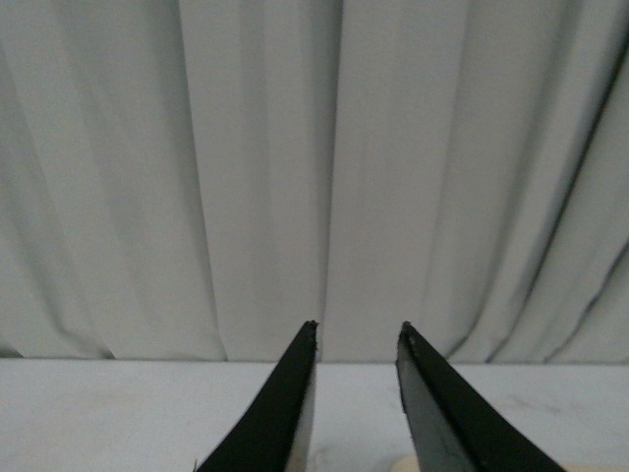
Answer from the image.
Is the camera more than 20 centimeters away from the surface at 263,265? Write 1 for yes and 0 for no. 1
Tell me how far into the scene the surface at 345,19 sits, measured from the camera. 27.2 centimeters
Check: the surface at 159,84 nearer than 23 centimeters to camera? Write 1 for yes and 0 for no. 0
